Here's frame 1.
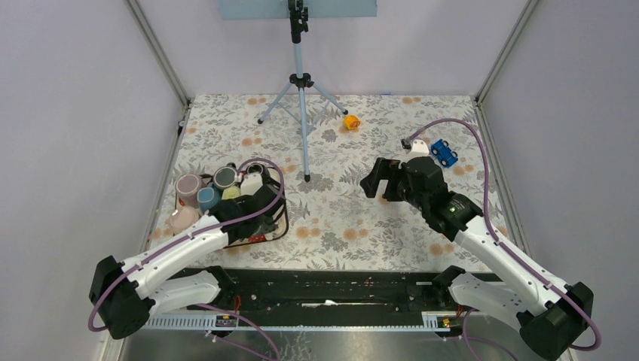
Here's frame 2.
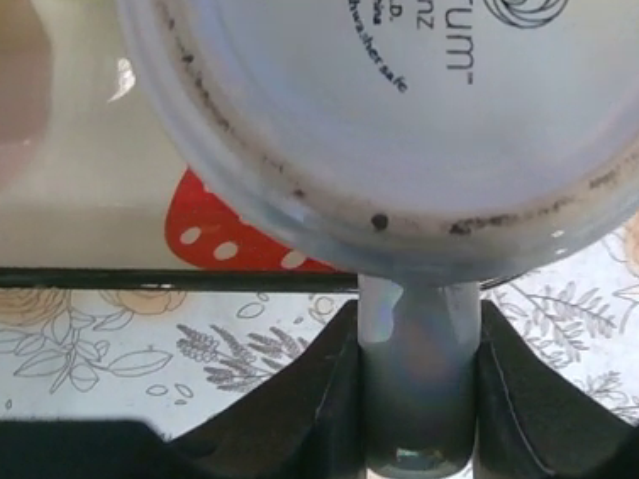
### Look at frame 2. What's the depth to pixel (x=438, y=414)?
Around 117 millimeters

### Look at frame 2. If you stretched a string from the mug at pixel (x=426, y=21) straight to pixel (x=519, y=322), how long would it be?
Around 169 millimeters

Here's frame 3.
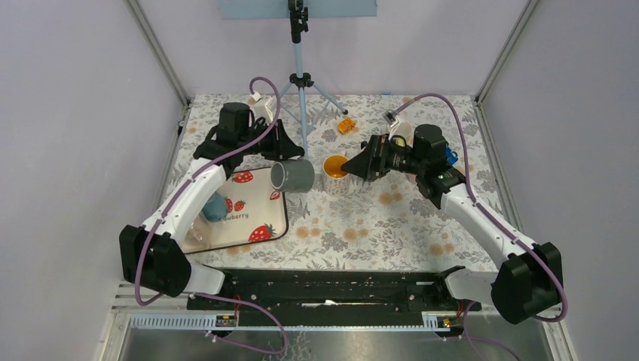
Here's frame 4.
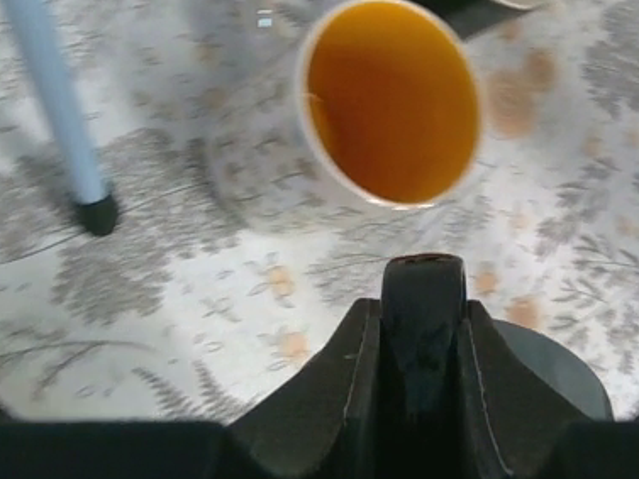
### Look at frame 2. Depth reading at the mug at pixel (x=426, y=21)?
Around 89 millimeters

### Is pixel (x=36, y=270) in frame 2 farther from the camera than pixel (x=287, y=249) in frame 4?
No

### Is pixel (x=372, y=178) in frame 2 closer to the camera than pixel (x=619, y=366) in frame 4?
Yes

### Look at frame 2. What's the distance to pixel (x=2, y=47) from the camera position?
Around 194 millimeters

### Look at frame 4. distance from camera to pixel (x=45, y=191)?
Around 345 millimeters

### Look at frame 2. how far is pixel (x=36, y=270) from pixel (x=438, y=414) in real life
Around 147 millimeters

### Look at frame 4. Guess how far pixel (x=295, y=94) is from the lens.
Around 269 millimeters

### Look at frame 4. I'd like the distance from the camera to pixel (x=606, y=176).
Around 498 millimeters

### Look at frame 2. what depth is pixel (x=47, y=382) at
Around 255 millimeters

